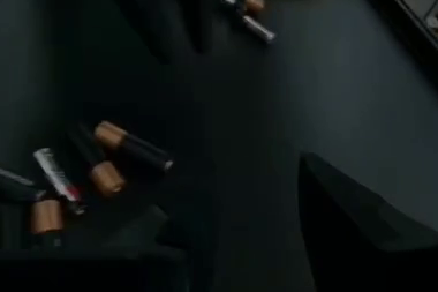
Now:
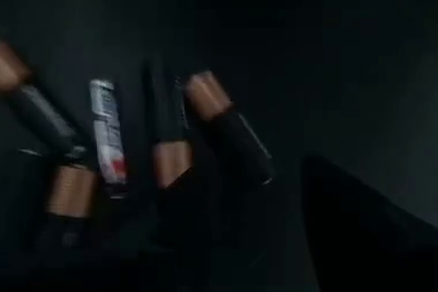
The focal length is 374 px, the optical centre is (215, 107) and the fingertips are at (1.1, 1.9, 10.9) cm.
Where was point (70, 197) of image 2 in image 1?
[48, 217]
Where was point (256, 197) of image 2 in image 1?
[169, 181]
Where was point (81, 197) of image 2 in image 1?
[54, 217]
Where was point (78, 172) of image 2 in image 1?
[46, 203]
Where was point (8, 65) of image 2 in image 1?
out of view
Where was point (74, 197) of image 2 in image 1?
[50, 216]
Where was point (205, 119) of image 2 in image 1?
[115, 148]
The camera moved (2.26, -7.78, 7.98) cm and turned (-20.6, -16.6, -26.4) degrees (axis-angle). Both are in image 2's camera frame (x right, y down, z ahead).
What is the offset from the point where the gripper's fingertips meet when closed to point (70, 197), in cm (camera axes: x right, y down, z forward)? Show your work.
In image 1: (48, 217)
Lens distortion: small
With the camera's turn undone = (48, 217) rotated by (20.6, 16.6, 26.4) degrees = (166, 26)
Disparity in y = 26 - 197 = -171 px
Pixels from centre = 26 - 107 = -81 px
Depth = (focal length · move down - pixels from centre · move ahead) / disparity = (374 · (-7.78) - (-81) · 7.98) / (-171) = (-2909.72 - (-646.38)) / (-171) = -2263.34 / (-171) = 13.2 cm
Right of the camera = (x - centre x) · depth / focal length = (70 - 215) · 13.2 / 374 = -5.1 cm
Down from the camera = (y - centre y) · depth / focal length = (197 - 107) · 13.2 / 374 = 3.2 cm
From the fingertips = (right, down, depth) - fingertips = (-5.1, 3.2, 13.2) - (1.1, 1.9, 10.9) = (-6.2, 1.3, 2.3) cm
Between the fingers? no
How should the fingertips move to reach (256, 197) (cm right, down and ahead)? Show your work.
In image 1: (169, 181)
Lens distortion: small
With the camera's turn undone = (169, 181) rotated by (20.6, 16.6, 26.4) degrees = (278, 46)
Disparity in y = 46 - 197 = -151 px
Pixels from centre = 46 - 107 = -61 px
Depth = (focal length · move down - pixels from centre · move ahead) / disparity = (374 · (-7.78) - (-61) · 7.98) / (-151) = (-2909.72 - (-486.78)) / (-151) = -2422.94 / (-151) = 16.0 cm
Right of the camera = (x - centre x) · depth / focal length = (256 - 215) · 16.0 / 374 = 1.8 cm
Down from the camera = (y - centre y) · depth / focal length = (197 - 107) · 16.0 / 374 = 3.9 cm
From the fingertips = (right, down, depth) - fingertips = (1.8, 3.9, 16.0) - (1.1, 1.9, 10.9) = (0.7, 2.0, 5.1) cm
Between the fingers? no
